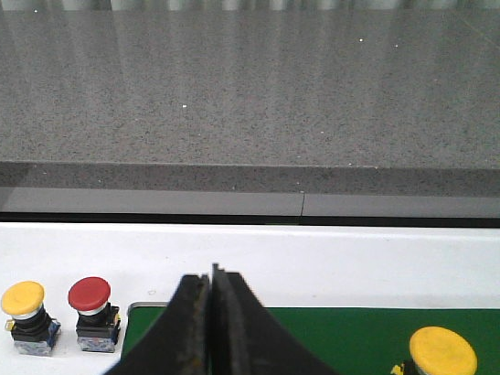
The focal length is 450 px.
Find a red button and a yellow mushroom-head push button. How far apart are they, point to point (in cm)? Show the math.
Red button: at (90, 292), depth ≈ 41.9 cm
Yellow mushroom-head push button: at (34, 329), depth ≈ 42.9 cm
Offset across the image ≈ 6.7 cm
Depth offset = 42.9 - 41.9 = 1.0 cm
Straight-line distance = √(offset across the image² + depth offset²) = √(6.7² + 1.0²) = 6.8 cm
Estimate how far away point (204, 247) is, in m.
0.56
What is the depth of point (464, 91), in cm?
67.3
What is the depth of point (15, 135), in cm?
59.7
